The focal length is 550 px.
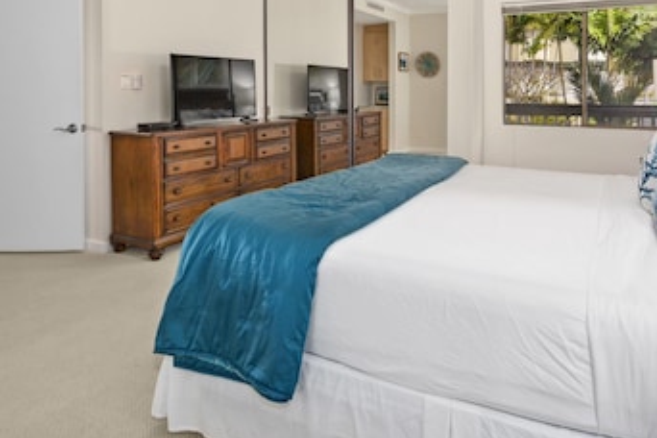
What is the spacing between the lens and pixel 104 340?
3.01 metres

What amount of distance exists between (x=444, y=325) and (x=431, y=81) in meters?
3.99

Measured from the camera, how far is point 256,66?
18.4ft

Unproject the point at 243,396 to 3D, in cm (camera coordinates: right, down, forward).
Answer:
(-27, 58, 193)

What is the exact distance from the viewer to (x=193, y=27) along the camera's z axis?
16.3 ft

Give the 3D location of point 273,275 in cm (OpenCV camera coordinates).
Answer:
(-16, 17, 175)

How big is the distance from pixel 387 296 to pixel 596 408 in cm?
60

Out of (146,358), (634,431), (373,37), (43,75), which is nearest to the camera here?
(634,431)

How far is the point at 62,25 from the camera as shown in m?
4.38

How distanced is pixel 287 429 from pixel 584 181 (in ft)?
6.66

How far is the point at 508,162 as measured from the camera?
4845 millimetres

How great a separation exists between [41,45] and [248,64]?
1644mm

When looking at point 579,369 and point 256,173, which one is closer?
point 579,369

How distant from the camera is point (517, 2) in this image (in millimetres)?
4591

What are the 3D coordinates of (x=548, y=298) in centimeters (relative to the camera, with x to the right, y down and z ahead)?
(55, 20, 134)

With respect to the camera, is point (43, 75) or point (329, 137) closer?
point (43, 75)

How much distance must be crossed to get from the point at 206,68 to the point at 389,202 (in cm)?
311

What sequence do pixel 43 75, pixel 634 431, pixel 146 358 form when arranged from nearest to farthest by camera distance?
pixel 634 431 < pixel 146 358 < pixel 43 75

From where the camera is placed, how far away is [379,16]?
5343 millimetres

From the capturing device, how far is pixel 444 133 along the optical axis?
198 inches

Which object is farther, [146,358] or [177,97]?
[177,97]

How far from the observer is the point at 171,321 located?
6.59 feet

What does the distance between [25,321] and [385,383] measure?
2.44m
